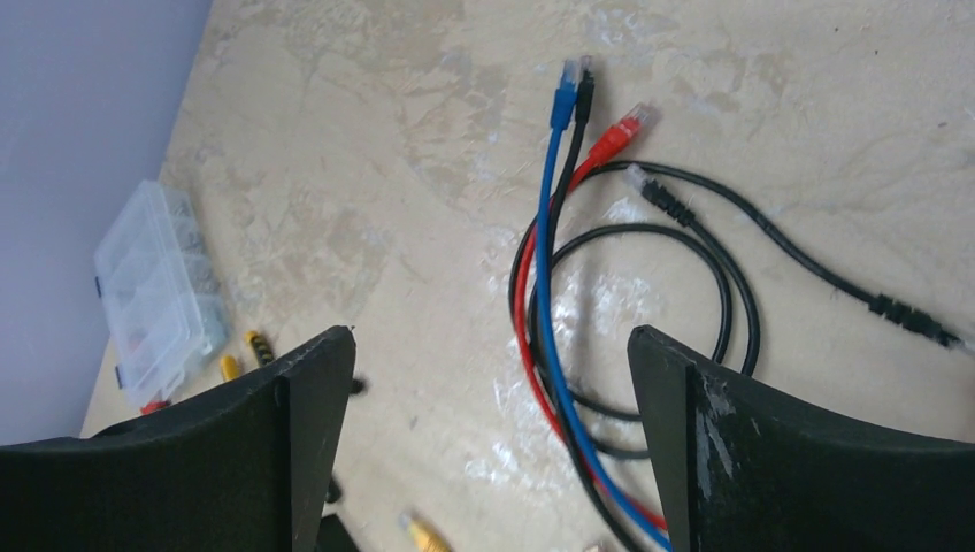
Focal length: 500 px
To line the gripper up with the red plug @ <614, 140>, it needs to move 70 millimetres right.
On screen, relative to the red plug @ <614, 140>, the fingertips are lower.
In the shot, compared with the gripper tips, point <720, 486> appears lower.
